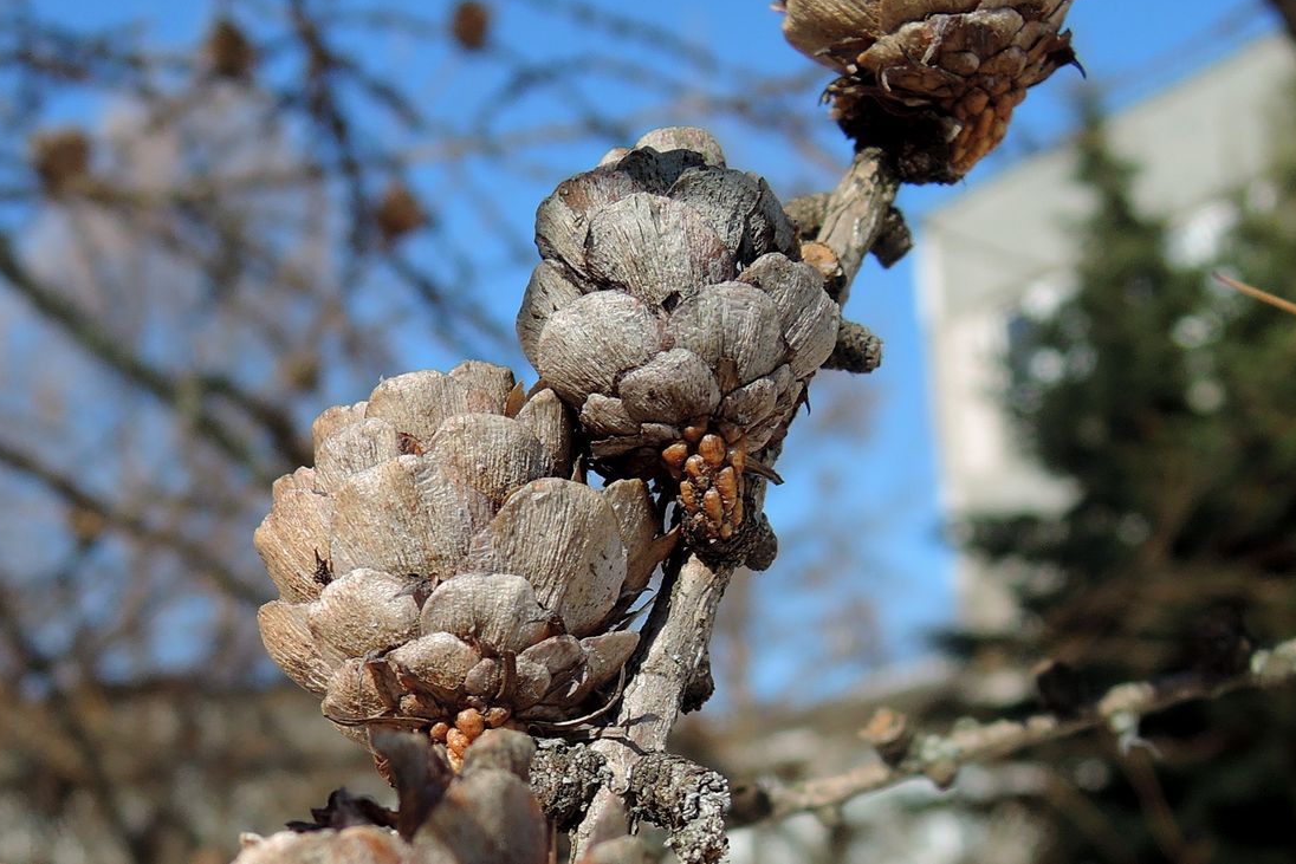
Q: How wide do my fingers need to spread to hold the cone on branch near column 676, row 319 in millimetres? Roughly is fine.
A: 19
